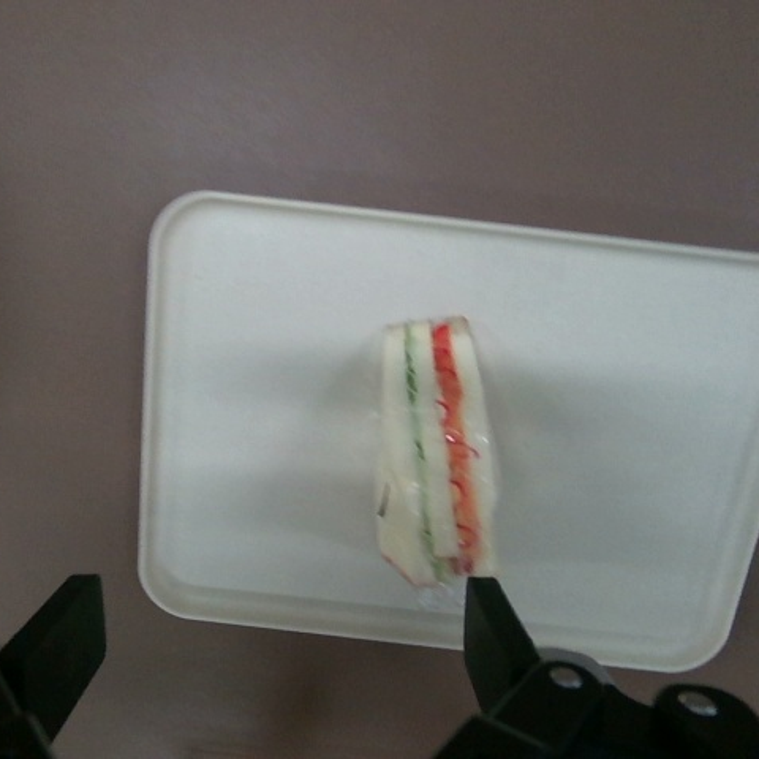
Operator: tool tip to the sandwich at 434,451, distance please
A rough figure will do. Say it as you would aloud.
Robot: Seventeen centimetres
Operator: If we only count the gripper's forward direction, how far is the tray at 252,396 from the fingertips? A rough figure will do. Say it as you would aloud.
Robot: Twenty-one centimetres
Operator: Tell me if the tray at 252,396 is further right than the fingers. (yes/no)
Robot: No
